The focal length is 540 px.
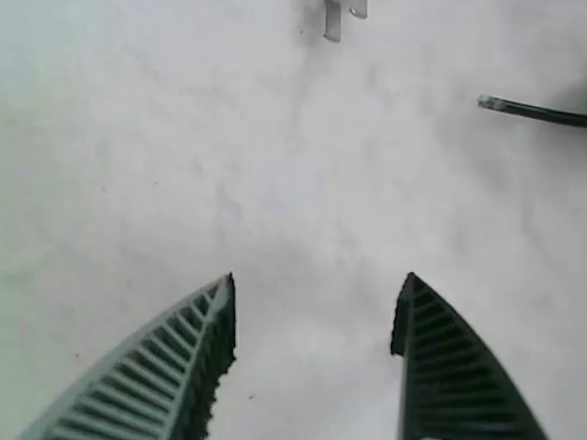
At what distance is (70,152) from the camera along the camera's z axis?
0.579 ft

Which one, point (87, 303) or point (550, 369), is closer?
point (550, 369)

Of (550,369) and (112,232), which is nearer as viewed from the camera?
(550,369)

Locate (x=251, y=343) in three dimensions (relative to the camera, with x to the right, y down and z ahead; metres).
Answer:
(-0.013, 0.037, 0.162)

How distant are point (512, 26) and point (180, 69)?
0.337 ft

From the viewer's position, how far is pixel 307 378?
0.520 feet

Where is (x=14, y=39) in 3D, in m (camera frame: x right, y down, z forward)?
(-0.098, -0.063, 0.184)

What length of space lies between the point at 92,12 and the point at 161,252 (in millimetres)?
87

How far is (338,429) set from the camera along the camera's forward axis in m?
0.156

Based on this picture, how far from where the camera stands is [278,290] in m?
0.162

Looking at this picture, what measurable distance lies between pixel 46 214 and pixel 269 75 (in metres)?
0.086

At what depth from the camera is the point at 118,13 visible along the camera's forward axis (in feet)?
0.588

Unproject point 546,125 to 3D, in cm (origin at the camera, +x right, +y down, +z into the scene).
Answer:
(7.1, -2.7, 15.6)

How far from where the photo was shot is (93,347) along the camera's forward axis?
0.168 m

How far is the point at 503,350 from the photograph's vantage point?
15.2 centimetres

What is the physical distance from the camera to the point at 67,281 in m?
0.172

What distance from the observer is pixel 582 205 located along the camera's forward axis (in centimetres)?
15.2

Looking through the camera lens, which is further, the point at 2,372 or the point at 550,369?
the point at 2,372

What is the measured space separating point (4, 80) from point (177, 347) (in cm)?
13.6

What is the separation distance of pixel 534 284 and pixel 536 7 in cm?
8.0
